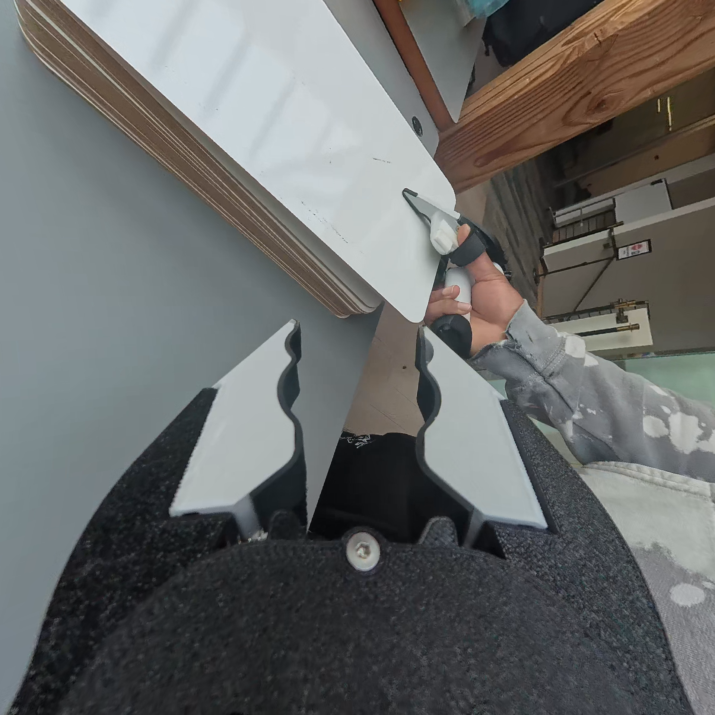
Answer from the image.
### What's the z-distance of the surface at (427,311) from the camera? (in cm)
approximately 31.4 centimeters

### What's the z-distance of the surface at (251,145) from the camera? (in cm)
approximately 22.1 centimeters

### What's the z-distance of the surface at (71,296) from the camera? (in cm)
approximately 19.6 centimeters

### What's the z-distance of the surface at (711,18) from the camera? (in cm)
approximately 55.7 centimeters

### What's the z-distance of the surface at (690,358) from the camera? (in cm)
approximately 138.8 centimeters

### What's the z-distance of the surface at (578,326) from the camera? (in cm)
approximately 364.3 centimeters

